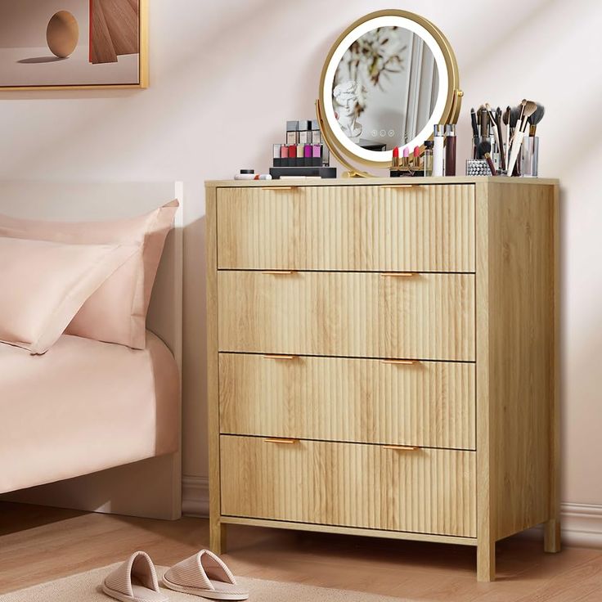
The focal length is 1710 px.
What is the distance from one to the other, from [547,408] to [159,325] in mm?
1251

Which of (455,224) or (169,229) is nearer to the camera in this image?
(455,224)

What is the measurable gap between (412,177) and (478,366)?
0.48 meters

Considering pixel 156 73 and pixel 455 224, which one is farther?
pixel 156 73

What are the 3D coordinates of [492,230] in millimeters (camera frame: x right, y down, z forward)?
(443, -163, 3946)

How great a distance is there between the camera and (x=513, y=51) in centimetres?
454

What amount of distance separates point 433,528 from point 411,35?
1.37m

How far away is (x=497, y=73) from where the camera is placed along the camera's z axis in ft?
15.0

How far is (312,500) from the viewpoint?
4239mm

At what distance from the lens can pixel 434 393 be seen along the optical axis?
4.03m

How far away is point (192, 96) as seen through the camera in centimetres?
514

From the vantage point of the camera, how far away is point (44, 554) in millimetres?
4471

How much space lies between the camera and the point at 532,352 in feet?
14.1

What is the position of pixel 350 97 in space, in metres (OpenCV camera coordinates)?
(0.14, -0.56, 4.71)

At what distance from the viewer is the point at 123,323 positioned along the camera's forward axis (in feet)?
15.6

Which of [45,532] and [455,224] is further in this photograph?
[45,532]

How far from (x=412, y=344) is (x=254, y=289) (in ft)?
1.54

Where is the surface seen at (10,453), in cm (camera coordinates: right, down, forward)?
(-71, 37, 415)

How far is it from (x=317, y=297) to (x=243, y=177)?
48 centimetres

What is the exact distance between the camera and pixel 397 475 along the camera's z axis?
13.5 feet

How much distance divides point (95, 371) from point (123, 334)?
249mm
